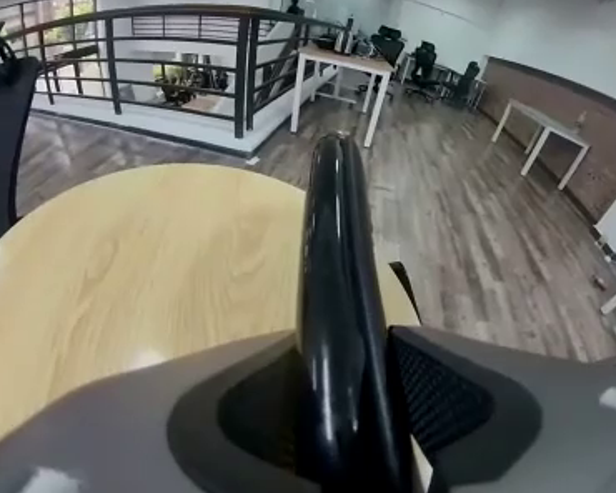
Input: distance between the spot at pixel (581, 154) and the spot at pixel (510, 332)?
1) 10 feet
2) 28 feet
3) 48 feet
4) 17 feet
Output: 1
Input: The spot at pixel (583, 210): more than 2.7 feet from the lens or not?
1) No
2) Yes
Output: 2
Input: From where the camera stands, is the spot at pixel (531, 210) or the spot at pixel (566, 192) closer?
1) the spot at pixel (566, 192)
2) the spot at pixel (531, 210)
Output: 2
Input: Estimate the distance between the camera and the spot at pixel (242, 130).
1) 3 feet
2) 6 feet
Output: 2
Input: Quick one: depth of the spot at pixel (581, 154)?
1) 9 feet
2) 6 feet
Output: 2
